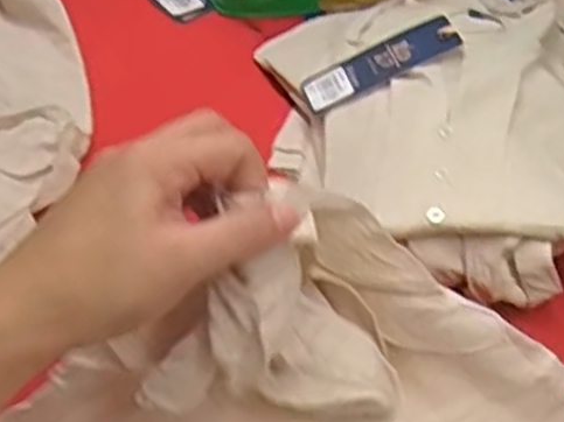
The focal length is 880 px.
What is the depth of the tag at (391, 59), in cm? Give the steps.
Opposite edges: (306, 103), (454, 29)
Real size ≈ 12.4 cm
Size in pixels = √((454 - 306)² + (103 - 29)²) = 165 px
Distance from the camera = focal length · real size / size in pixels = 880 · 12.4 / 165 = 66.1 cm
